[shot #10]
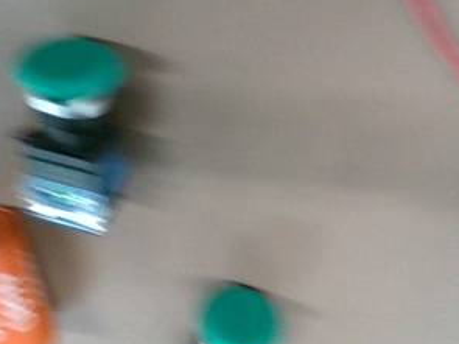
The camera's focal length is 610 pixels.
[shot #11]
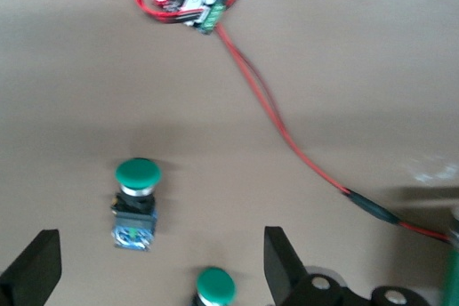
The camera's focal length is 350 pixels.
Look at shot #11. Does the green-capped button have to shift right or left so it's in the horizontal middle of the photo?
right

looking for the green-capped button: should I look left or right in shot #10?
left

